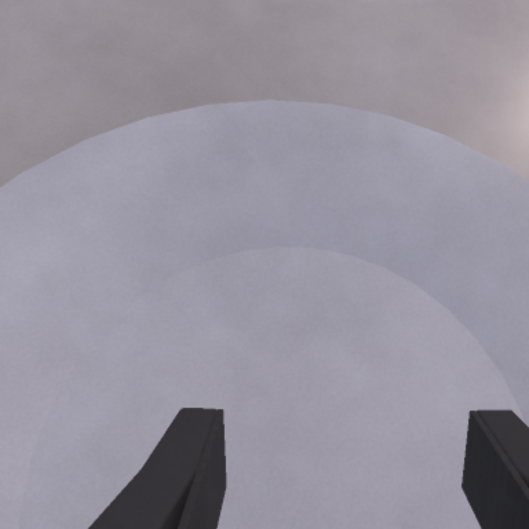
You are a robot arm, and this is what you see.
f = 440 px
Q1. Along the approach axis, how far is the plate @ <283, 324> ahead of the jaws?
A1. 4.2 centimeters

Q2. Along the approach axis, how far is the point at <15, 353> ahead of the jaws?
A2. 2.7 centimeters

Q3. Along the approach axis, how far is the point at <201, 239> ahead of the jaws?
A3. 5.5 centimeters

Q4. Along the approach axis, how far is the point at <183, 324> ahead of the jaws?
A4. 4.0 centimeters

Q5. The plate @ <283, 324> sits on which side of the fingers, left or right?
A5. left

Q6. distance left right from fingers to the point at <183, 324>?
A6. 4.6 centimeters left

